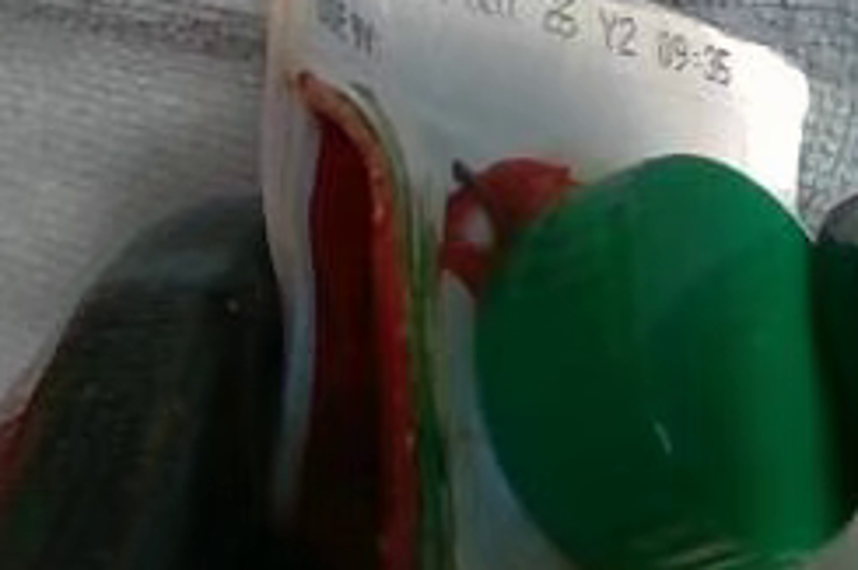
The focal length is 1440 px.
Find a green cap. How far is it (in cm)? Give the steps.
Position in the image: (653, 386)
Edges: (486, 411), (813, 349)
Span in pixels = √((813 - 486)² + (411 - 349)²) = 333 px
Physical span ≈ 2.1 cm
Depth = focal length · physical span / span in pixels = 1440 · 2.1 / 333 = 9.1 cm
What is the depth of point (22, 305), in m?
0.176
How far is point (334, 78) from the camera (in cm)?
8.7
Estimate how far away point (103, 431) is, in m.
0.066
